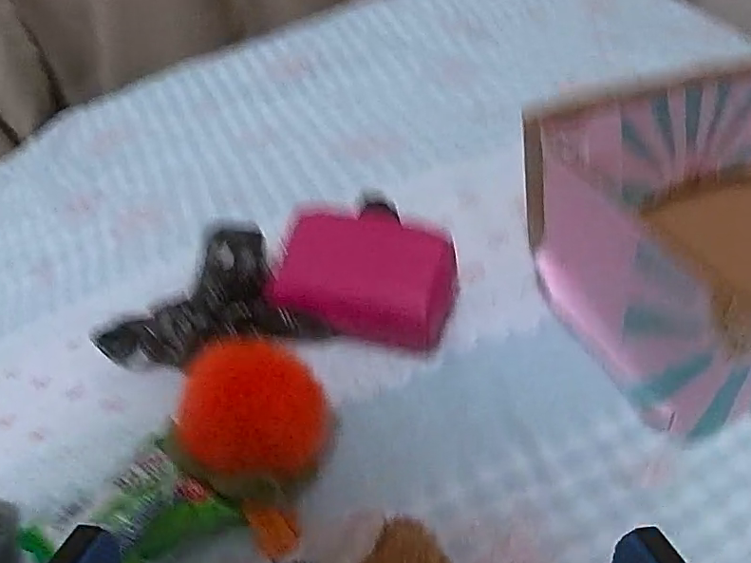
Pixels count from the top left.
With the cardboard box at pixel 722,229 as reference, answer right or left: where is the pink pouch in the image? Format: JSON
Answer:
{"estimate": "left"}
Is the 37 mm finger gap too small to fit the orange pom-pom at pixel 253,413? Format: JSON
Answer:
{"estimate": true}
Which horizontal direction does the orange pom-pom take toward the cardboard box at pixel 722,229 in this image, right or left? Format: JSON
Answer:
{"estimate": "right"}
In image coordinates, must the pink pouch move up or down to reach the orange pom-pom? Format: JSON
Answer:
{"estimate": "down"}
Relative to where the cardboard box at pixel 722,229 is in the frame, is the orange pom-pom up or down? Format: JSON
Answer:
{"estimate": "down"}
